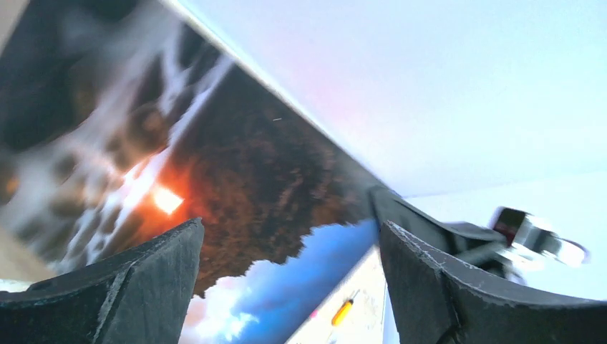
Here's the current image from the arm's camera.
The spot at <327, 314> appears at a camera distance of 29.5 inches.
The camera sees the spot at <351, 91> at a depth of 29.0 inches.
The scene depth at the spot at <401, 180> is 41.4 inches.
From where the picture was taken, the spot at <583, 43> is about 20.8 inches away.
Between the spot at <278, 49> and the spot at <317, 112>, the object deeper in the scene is the spot at <317, 112>.
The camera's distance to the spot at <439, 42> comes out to 22.9 inches.
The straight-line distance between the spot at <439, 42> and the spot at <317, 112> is 13.4 inches.
